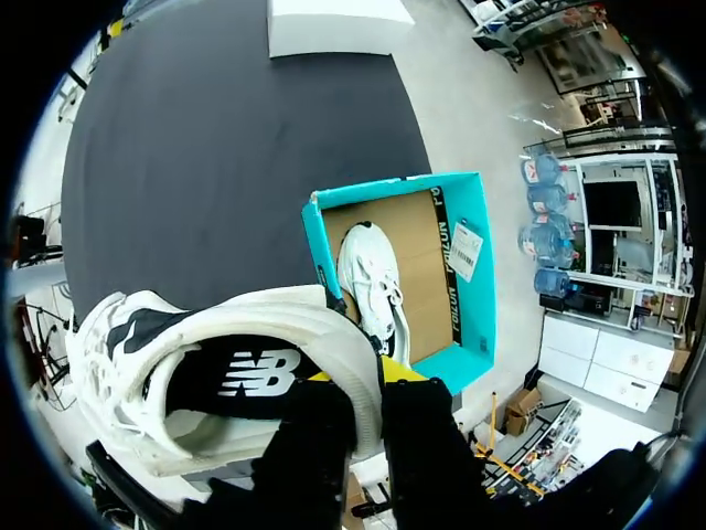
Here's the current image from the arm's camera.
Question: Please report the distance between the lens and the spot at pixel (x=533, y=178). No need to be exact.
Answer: around 1674 mm

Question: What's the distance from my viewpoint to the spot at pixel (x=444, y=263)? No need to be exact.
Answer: around 519 mm

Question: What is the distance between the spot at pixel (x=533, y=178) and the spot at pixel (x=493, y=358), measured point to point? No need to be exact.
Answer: around 2098 mm

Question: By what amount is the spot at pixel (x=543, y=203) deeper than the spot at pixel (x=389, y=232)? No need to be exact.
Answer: around 1227 mm

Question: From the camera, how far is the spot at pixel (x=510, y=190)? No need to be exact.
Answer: around 1694 mm

